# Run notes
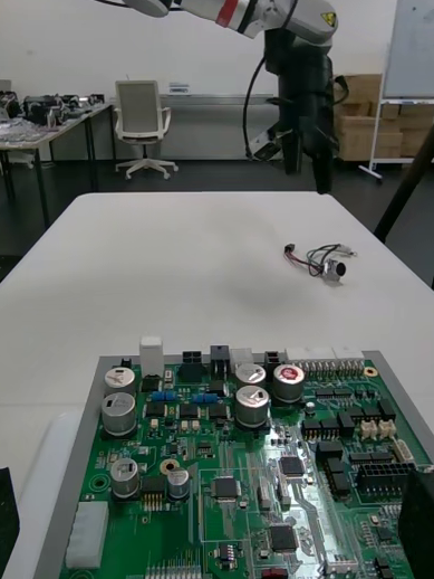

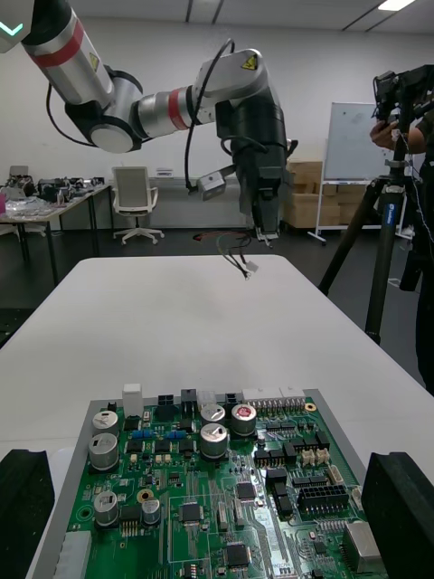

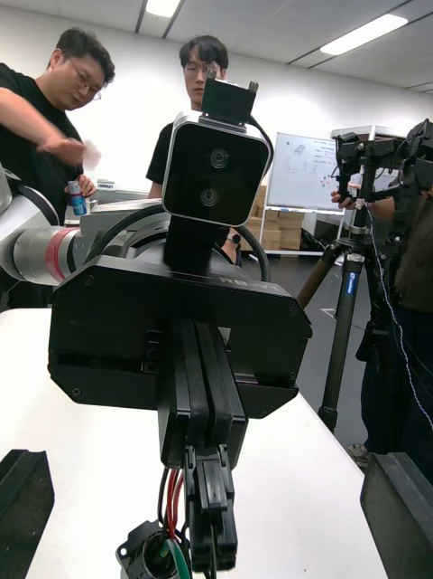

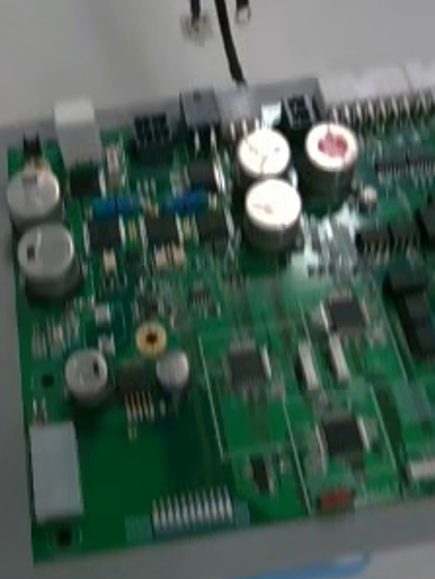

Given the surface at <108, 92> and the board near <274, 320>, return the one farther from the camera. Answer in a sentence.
Between the surface at <108, 92> and the board near <274, 320>, the object deeper in the scene is the surface at <108, 92>.

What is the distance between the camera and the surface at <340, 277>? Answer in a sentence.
The camera sees the surface at <340, 277> at a depth of 24.5 centimetres.

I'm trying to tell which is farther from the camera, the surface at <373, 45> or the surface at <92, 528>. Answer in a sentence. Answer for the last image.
Of the two, the surface at <373, 45> and the surface at <92, 528>, the farther is the surface at <373, 45>.

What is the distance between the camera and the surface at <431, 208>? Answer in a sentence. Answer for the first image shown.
The distance between the lens and the surface at <431, 208> is 386.8 centimetres.

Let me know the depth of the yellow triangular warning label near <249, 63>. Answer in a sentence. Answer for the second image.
The z-distance from the camera to the yellow triangular warning label near <249, 63> is 50.1 centimetres.

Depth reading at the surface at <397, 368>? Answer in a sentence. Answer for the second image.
The camera sees the surface at <397, 368> at a depth of 61.1 centimetres.

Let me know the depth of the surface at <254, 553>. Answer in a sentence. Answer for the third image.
From where the picture was taken, the surface at <254, 553> is about 44.0 centimetres away.

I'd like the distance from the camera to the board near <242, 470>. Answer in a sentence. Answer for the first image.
From the lens, the board near <242, 470> is about 21.6 centimetres away.

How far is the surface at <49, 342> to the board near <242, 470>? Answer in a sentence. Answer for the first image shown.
The estimated distance from the board near <242, 470> to the surface at <49, 342> is 42.6 centimetres.

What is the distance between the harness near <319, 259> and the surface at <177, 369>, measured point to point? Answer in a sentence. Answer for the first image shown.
The straight-line distance between the harness near <319, 259> and the surface at <177, 369> is 60.4 centimetres.

